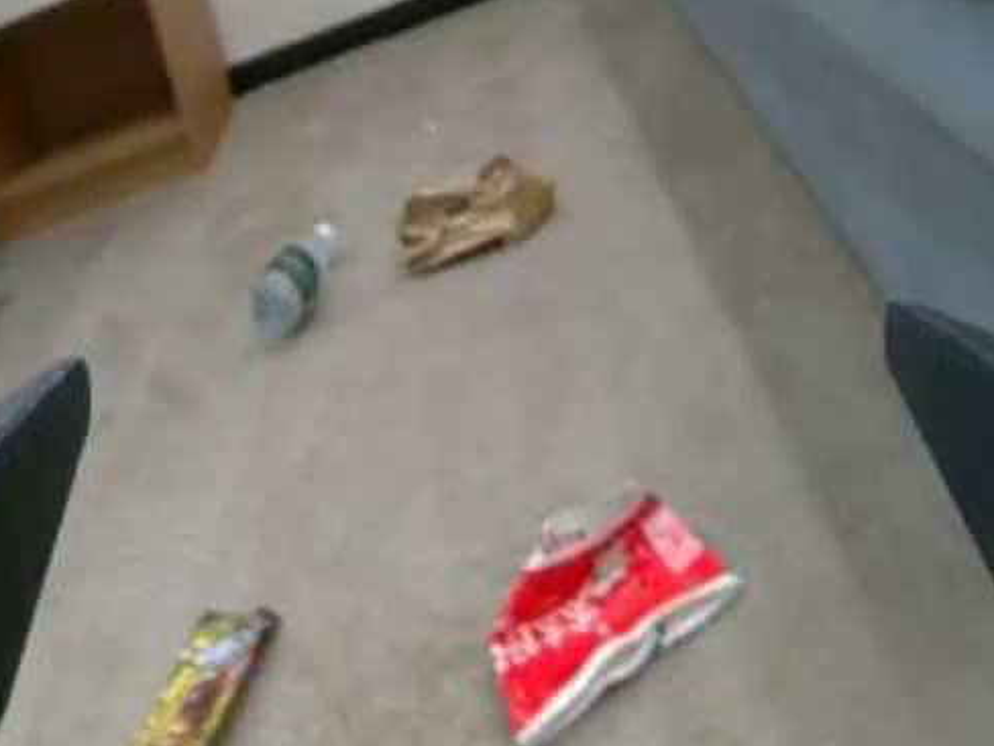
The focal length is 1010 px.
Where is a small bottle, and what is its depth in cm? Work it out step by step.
Position in the image: (286, 294)
Endpoints: (263, 341), (323, 220)
Span in the image = √((323 − 263)² + (341 − 220)²) = 135 px
Real span ≈ 15.0 cm
Depth = focal length × real span ÷ span in the image = 1010 × 15.0 ÷ 135 = 112.2 cm
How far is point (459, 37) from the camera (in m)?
1.811
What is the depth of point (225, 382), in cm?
110.3
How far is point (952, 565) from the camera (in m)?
0.608
